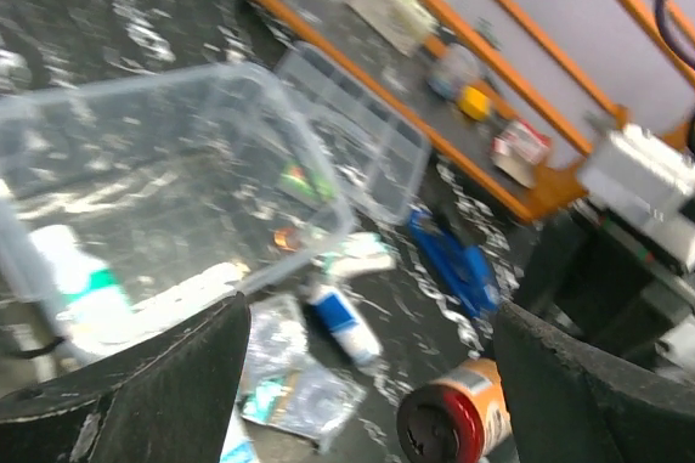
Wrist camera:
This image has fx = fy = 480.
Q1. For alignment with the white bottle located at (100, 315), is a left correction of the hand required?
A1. yes

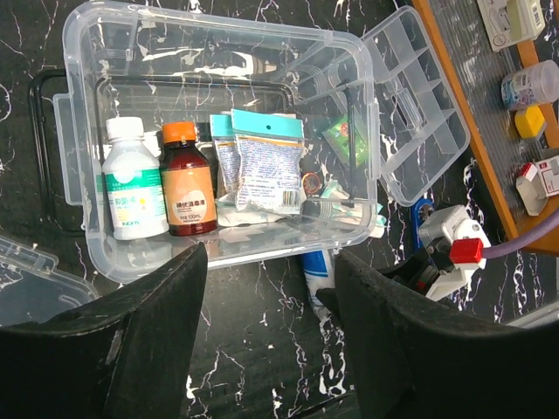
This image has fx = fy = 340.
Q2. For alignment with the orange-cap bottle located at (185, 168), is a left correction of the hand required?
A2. yes

